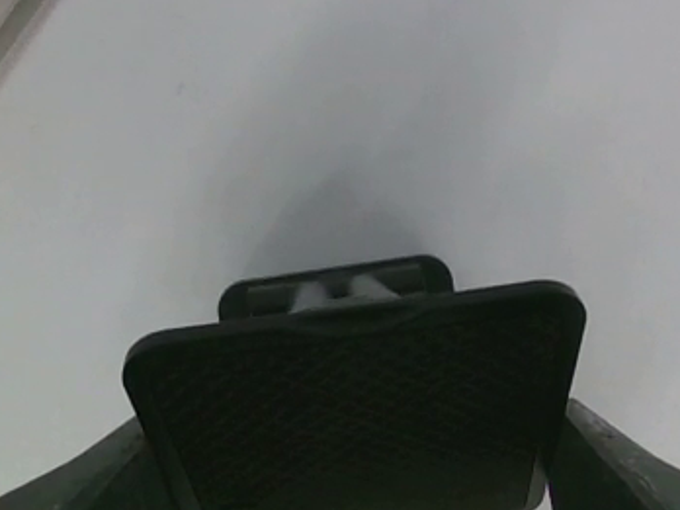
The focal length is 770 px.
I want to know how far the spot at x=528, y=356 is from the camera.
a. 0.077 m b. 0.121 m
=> b
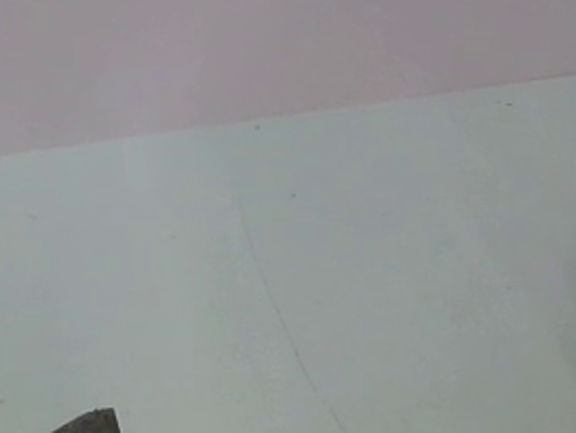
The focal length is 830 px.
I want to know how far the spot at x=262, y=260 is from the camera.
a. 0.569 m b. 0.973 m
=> a
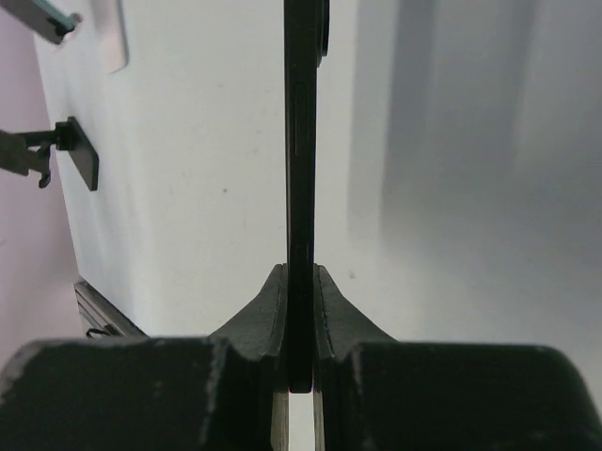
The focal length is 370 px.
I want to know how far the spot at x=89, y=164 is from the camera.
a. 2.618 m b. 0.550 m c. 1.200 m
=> b
